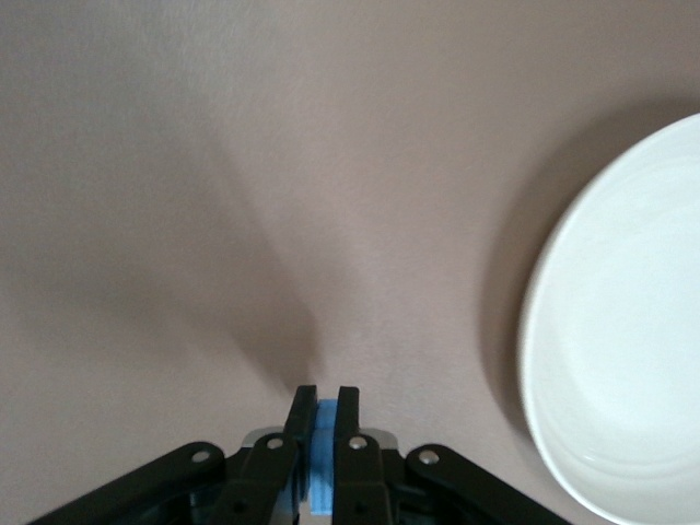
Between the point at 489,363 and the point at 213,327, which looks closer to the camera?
the point at 213,327

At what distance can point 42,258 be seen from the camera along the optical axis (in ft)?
0.518

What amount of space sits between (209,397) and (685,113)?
10.09 inches

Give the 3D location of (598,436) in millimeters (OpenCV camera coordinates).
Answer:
(126, 87, 216)

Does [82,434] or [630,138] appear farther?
[630,138]

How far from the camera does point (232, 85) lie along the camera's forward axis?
0.528ft

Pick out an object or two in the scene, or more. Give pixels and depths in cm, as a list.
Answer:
- small blue letter (323,432): 13.7 cm

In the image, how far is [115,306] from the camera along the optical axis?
0.544 feet

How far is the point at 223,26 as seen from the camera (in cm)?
15.7

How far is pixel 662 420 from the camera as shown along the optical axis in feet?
0.741

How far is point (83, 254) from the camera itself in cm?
16.0

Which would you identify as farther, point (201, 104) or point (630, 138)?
point (630, 138)

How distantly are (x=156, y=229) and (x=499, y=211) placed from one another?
0.145 meters

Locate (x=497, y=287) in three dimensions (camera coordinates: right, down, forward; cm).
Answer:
(6.7, 0.9, 19.7)

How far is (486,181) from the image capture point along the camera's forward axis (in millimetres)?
188

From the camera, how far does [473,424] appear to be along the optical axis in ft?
0.680

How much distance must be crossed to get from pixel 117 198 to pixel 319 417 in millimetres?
111

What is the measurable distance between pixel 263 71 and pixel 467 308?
133 mm
